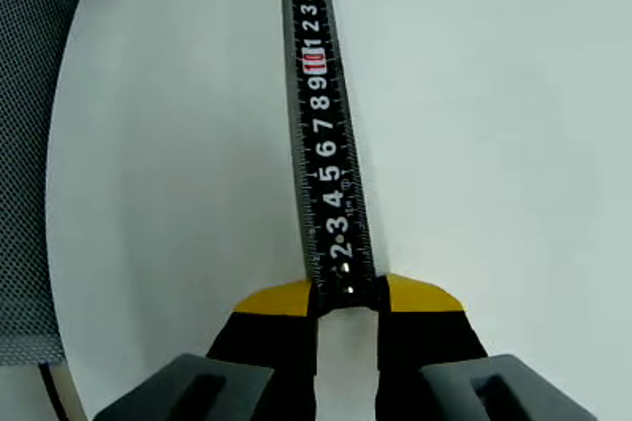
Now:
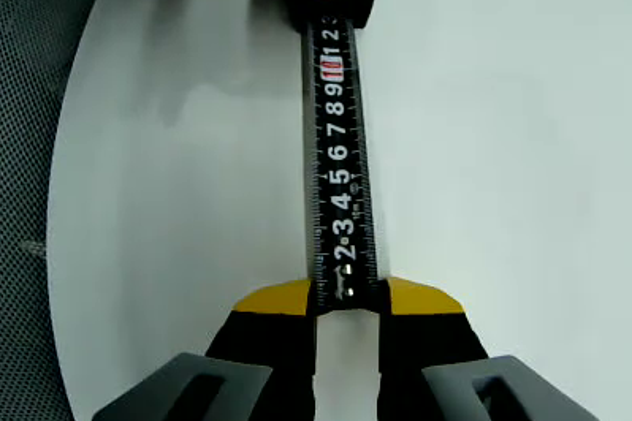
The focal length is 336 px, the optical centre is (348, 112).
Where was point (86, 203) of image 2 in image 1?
[92, 61]
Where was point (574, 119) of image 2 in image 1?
out of view
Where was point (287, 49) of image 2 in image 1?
out of view
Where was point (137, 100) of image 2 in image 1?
out of view
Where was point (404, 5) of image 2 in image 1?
out of view
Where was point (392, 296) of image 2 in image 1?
on the gripper
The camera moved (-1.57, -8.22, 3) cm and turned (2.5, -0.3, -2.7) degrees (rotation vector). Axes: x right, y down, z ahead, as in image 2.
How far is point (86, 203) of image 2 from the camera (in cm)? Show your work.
Match in image 1: (92, 61)
Lens distortion: too large to triangulate
Estimated depth ≈ 13.7 cm
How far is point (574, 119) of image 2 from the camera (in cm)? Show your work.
Match in image 1: out of view, so can't triangulate
Estimated depth ≈ 15.1 cm
